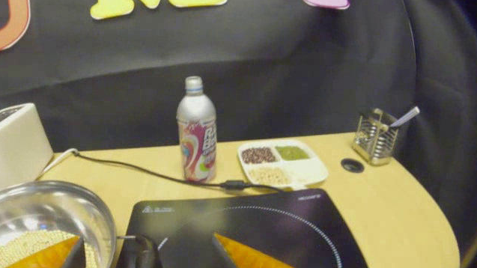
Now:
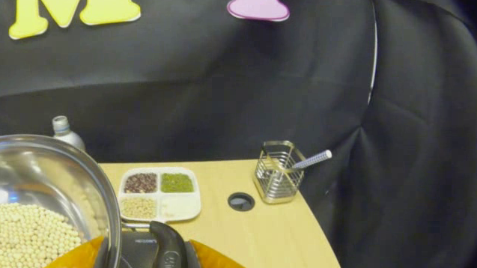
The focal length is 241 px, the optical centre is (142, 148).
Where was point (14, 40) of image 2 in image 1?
[96, 20]
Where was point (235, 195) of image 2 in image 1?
[344, 161]
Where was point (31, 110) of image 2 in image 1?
[115, 92]
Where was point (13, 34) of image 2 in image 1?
[95, 14]
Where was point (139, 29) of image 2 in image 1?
[226, 13]
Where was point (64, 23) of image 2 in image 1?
[152, 4]
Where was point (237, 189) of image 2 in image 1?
[344, 156]
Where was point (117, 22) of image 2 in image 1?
[206, 5]
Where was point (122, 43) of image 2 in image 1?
[214, 24]
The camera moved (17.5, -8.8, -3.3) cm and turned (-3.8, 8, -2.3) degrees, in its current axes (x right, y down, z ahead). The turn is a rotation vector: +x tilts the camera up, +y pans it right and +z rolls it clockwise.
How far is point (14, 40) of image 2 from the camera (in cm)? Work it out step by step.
Match in image 1: (96, 20)
Lens distortion: too large to triangulate
Depth by eye: about 53.6 cm
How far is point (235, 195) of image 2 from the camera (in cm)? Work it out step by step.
Match in image 1: (344, 161)
Lens distortion: too large to triangulate
Depth by eye: about 45.1 cm
